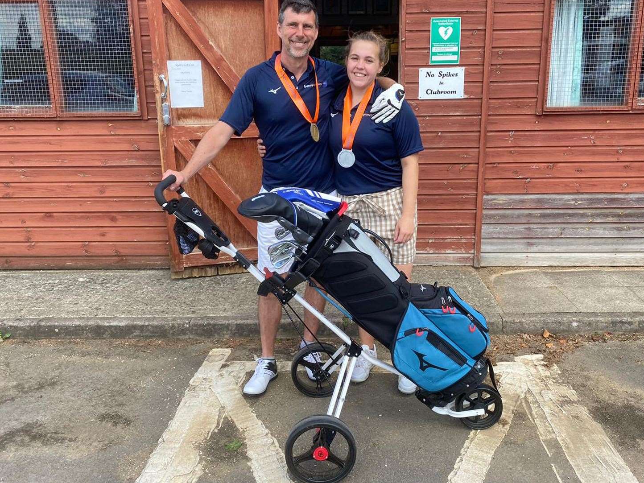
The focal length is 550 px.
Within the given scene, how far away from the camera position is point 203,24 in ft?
15.5

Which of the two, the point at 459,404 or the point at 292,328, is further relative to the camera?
the point at 292,328

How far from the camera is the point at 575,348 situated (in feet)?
13.2

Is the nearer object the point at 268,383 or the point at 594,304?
the point at 268,383

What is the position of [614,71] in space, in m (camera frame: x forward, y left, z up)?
(5.02, -2.67, 1.55)

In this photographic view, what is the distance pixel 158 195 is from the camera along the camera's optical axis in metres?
2.60

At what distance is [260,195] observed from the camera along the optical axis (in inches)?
97.1

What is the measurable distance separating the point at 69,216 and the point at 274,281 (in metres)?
3.54

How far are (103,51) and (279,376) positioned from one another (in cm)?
341

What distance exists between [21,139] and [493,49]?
14.7 feet

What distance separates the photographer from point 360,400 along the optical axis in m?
3.41

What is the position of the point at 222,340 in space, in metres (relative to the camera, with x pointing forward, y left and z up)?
(4.28, 0.78, -0.78)

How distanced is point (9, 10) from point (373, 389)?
4.61m

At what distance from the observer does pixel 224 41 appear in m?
4.79

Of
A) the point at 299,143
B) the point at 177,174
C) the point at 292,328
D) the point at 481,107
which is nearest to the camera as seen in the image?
the point at 177,174

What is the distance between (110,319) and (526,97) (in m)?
4.10

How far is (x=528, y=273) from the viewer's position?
5238 millimetres

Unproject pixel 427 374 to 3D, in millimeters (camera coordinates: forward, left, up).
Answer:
(2771, -535, -674)

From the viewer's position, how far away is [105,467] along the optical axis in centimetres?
282

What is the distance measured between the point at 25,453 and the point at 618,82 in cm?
544

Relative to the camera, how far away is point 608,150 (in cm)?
515

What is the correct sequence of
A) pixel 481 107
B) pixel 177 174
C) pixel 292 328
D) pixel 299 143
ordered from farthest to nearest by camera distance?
pixel 481 107
pixel 292 328
pixel 299 143
pixel 177 174

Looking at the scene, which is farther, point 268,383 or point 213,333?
point 213,333
